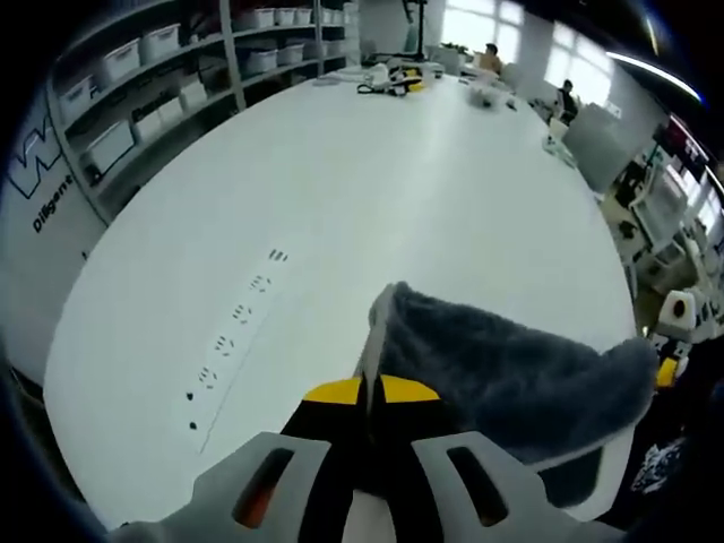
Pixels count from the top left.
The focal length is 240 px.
Q1. Estimate, in the real 3D scene, the distance from the worktop near (339, 181) to the towel near (510, 375). Give it in centimeters. Digits only.
A1. 35.4

Q2. How far from the spot at pixel (227, 229) is the spot at pixel (553, 195) in centimeters? Digits only.
A2. 62.0

Q3. Length of the straight line joining the spot at pixel (458, 332) and the spot at pixel (451, 188) in centimeters? Digits only.
A3. 26.0

Q4. Give the depth of the worktop near (339, 181) relative to the camera. Give it in centimeters. Digits only.
A4. 37.1

Q5. Need depth of the towel near (510, 375) from the camera. Give it in centimeters. Digits only.
A5. 17.2

Q6. I'd like the distance from the camera to the spot at pixel (451, 188). Give it in centimeters. Digits only.
A6. 36.3

Q7. What is the distance between the camera and the spot at pixel (553, 195) in centimeters? Digits only.
A7. 37.9

